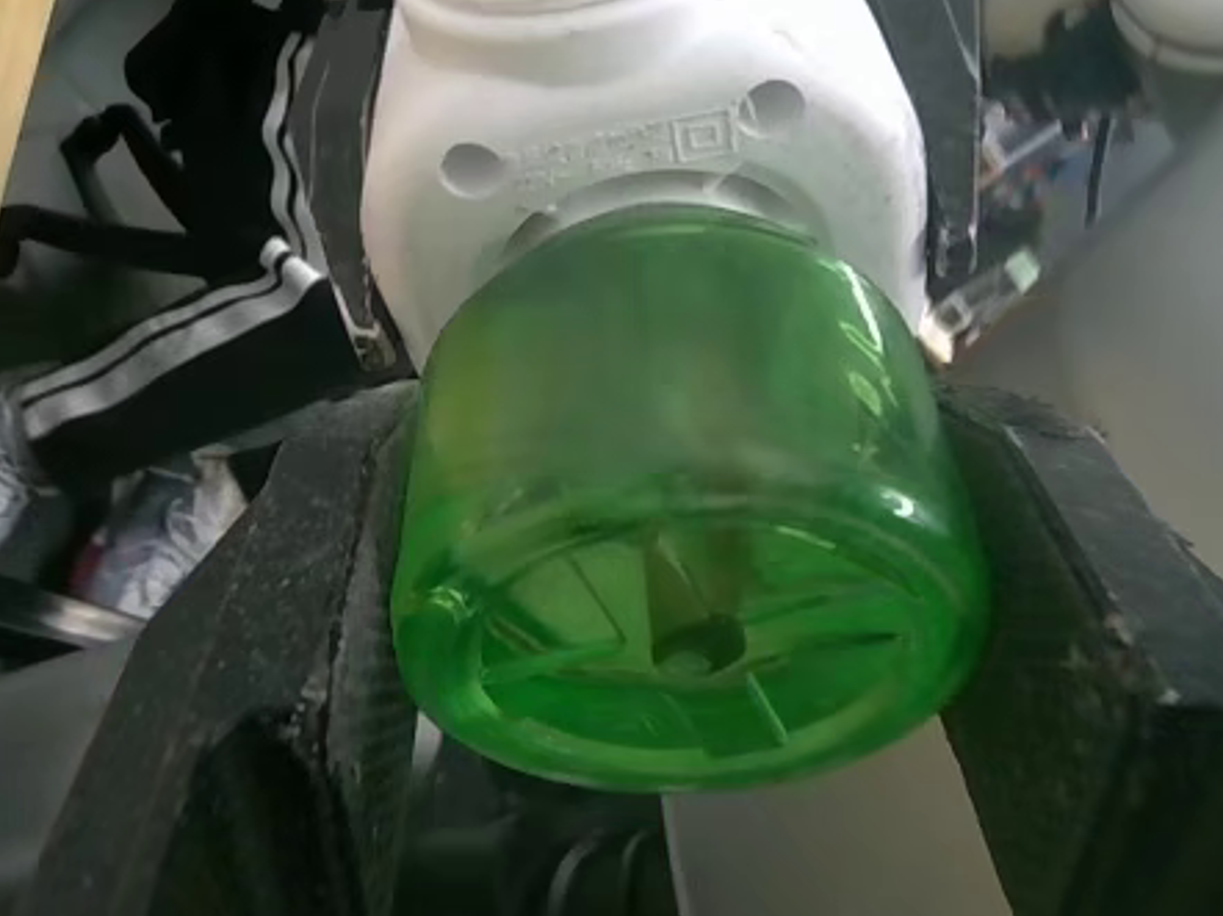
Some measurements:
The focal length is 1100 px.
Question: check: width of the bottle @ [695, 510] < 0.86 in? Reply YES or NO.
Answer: NO

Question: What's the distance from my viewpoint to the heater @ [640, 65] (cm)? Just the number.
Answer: 9.3

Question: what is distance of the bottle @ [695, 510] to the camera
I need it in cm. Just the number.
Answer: 6.8

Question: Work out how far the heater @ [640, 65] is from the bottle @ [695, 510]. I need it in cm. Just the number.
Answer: 4.2

